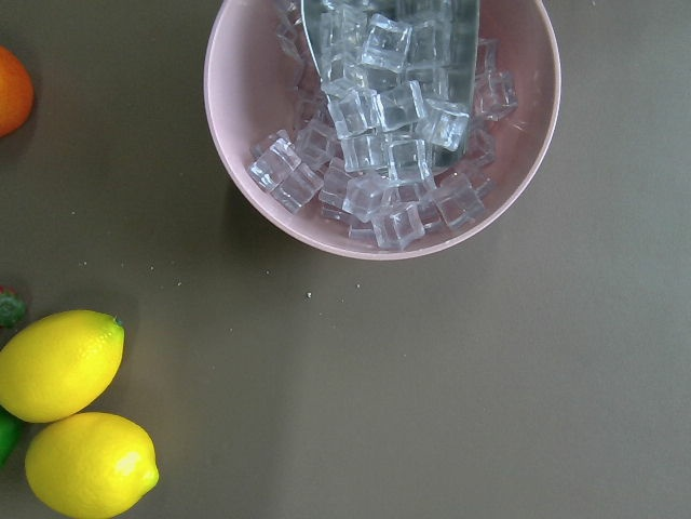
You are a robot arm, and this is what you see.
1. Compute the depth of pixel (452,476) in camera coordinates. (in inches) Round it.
Pixel (452,476) appears at a camera distance of 15 inches.
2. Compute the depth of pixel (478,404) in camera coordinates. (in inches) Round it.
Pixel (478,404) appears at a camera distance of 15 inches.
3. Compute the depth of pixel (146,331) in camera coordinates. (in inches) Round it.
Pixel (146,331) appears at a camera distance of 15 inches.
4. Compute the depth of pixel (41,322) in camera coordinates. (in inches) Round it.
Pixel (41,322) appears at a camera distance of 13 inches.
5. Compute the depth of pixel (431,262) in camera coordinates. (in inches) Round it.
Pixel (431,262) appears at a camera distance of 15 inches.
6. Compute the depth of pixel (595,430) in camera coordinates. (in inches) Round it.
Pixel (595,430) appears at a camera distance of 14 inches.
